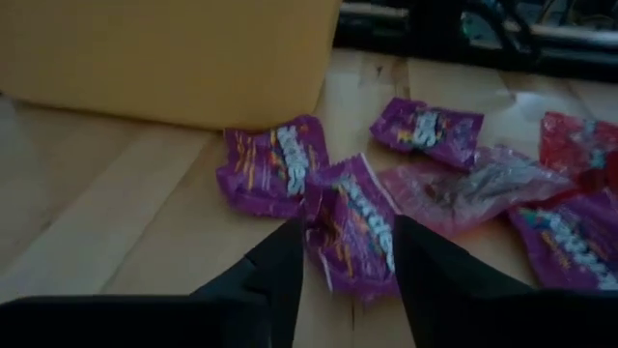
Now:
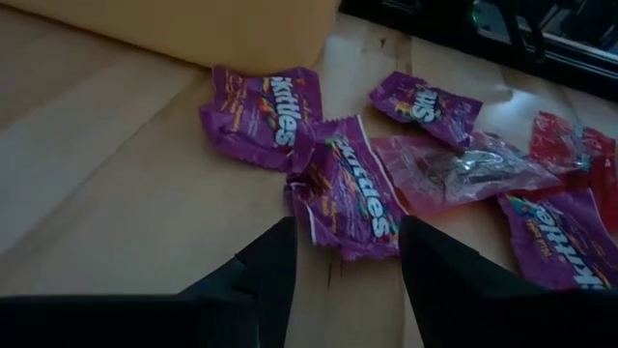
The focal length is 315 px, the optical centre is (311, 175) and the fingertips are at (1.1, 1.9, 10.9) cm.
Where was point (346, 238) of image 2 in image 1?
[362, 279]
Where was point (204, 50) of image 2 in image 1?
[213, 115]
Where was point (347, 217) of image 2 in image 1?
[361, 258]
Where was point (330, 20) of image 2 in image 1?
[324, 60]
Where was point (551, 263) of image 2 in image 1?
[572, 275]
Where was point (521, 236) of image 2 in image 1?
[538, 251]
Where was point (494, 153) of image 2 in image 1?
[502, 164]
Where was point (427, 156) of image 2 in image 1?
[434, 181]
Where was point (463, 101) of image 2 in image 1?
[465, 117]
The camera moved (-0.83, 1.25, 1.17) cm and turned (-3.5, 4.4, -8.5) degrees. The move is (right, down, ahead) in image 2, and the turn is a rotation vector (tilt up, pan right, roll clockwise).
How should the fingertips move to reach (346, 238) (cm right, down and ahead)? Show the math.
In image 1: (362, 279)
Lens distortion: small
With the camera's turn undone = (362, 279) rotated by (3.5, -4.4, 8.5) degrees = (323, 262)
Parallax in y = 262 - 238 = 24 px
Pixels from centre = 262 - 175 = 87 px
Depth = (focal length * move down - pixels from centre * move ahead) / parallax = (315 * 1.25 - 87 * 1.17) / 24 = (393.75 - 101.79) / 24 = 291.96 / 24 = 12.2 cm
Right of the camera = (x - centre x) * depth / focal length = (346 - 311) * 12.2 / 315 = 1.4 cm
Down from the camera = (y - centre y) * depth / focal length = (238 - 175) * 12.2 / 315 = 2.4 cm
From the fingertips = (right, down, depth) - fingertips = (1.4, 2.4, 12.2) - (1.1, 1.9, 10.9) = (0.3, 0.5, 1.3) cm
If I closed now, would that point be between the fingertips? maybe
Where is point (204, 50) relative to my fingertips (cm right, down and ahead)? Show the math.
In image 1: (213, 115)
Lens distortion: small
With the camera's turn undone = (213, 115) rotated by (3.5, -4.4, 8.5) degrees = (196, 77)
Parallax in y = 77 - 50 = 27 px
Pixels from centre = 77 - 175 = -98 px
Depth = (focal length * move down - pixels from centre * move ahead) / parallax = (315 * 1.25 - (-98) * 1.17) / 27 = (393.75 - (-114.66)) / 27 = 508.41 / 27 = 18.8 cm
Right of the camera = (x - centre x) * depth / focal length = (204 - 311) * 18.8 / 315 = -6.4 cm
Down from the camera = (y - centre y) * depth / focal length = (50 - 175) * 18.8 / 315 = -7.5 cm
From the fingertips = (right, down, depth) - fingertips = (-6.4, -7.5, 18.8) - (1.1, 1.9, 10.9) = (-7.5, -9.4, 7.9) cm
If I closed now, would that point be between the fingertips? no
